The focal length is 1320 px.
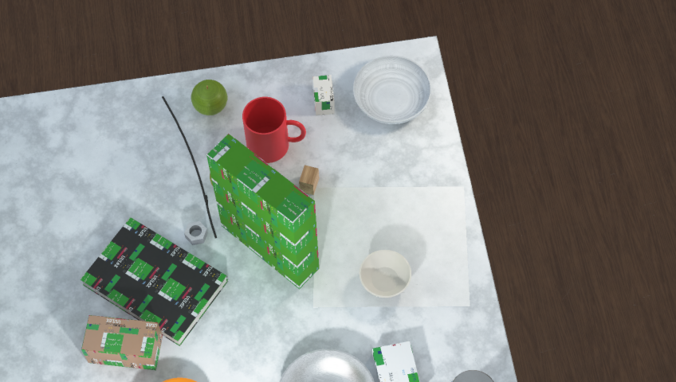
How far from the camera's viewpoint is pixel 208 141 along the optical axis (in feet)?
8.68

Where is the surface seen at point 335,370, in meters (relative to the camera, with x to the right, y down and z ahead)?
(-0.005, 0.328, 2.412)

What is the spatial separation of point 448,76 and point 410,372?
4.219 feet

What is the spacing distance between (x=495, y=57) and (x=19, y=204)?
1.45 metres

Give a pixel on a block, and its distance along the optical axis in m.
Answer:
(308, 179), 2.555 m

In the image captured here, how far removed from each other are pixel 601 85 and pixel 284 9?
2.873ft

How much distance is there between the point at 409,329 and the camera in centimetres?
245.7

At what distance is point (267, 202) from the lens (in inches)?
88.87

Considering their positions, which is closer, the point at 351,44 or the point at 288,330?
the point at 288,330

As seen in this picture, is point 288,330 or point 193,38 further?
point 193,38

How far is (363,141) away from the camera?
264.2cm

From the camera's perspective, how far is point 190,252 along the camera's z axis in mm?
2535

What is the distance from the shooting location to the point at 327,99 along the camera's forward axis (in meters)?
2.63

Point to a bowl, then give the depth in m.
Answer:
[392,89], 2.691 m

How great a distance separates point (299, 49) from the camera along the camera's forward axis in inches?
139.53

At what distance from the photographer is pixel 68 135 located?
2657mm

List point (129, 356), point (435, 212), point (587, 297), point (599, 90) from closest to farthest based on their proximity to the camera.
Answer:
1. point (129, 356)
2. point (435, 212)
3. point (587, 297)
4. point (599, 90)

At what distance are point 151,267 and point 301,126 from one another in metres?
0.40

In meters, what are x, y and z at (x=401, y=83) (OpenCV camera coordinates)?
(0.129, -0.219, 2.697)
